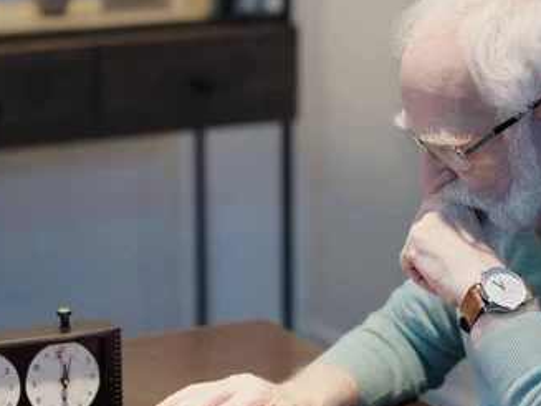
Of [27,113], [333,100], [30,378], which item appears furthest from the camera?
[333,100]

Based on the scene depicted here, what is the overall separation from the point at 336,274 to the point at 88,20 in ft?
3.79

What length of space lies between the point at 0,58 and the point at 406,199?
1166 mm

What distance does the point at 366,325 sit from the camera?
2251 millimetres

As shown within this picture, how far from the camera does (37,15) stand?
4.09m

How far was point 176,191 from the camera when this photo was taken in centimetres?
471

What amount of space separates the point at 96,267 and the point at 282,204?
0.60m

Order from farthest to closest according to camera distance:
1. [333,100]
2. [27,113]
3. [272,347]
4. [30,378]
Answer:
[333,100], [27,113], [272,347], [30,378]

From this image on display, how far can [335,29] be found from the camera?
14.7 feet

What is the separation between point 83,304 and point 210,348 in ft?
7.46

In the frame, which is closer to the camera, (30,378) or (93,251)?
(30,378)

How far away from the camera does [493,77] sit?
183 cm

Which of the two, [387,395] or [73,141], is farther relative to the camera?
[73,141]

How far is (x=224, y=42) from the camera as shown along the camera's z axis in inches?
162

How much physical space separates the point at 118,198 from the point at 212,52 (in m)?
0.70

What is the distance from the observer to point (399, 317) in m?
2.23

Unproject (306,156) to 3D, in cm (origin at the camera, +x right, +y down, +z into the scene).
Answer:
(11, -14, 475)

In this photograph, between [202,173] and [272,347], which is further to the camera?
[202,173]

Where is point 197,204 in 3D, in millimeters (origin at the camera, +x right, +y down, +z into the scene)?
(-225, 5, 4694)

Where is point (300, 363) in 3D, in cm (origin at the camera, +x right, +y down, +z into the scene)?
(5, 24, 231)

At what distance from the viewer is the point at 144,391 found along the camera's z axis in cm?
220

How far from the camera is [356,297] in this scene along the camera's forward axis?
4.57 meters

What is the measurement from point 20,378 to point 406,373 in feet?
1.81
